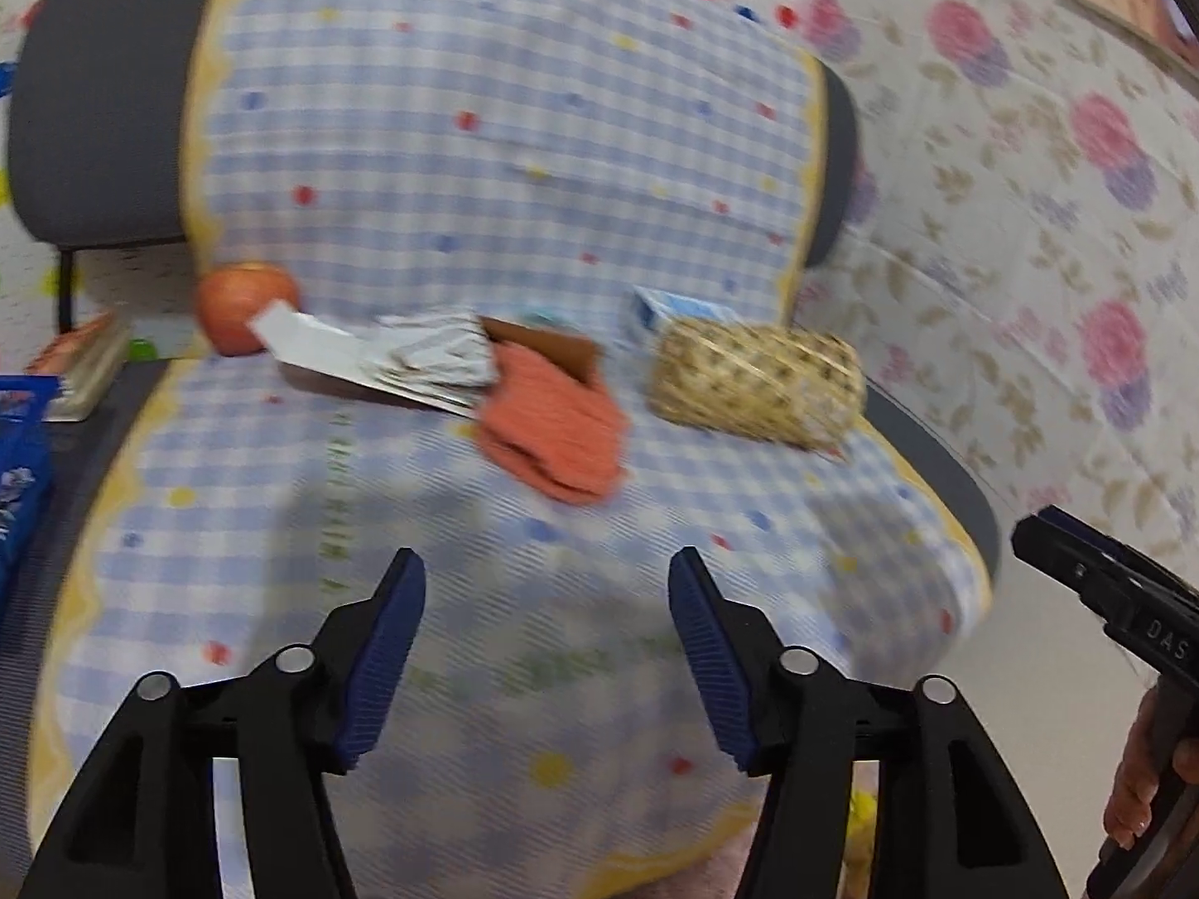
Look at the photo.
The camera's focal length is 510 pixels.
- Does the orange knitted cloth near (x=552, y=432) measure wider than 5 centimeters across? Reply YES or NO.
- YES
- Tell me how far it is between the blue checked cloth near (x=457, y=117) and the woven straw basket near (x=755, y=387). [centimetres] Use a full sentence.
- The 3D distance between the blue checked cloth near (x=457, y=117) and the woven straw basket comes to 27.9 centimeters.
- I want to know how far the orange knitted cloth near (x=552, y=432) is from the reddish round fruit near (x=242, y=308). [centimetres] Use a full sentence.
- The direct distance between the orange knitted cloth near (x=552, y=432) and the reddish round fruit works out to 23.5 centimeters.
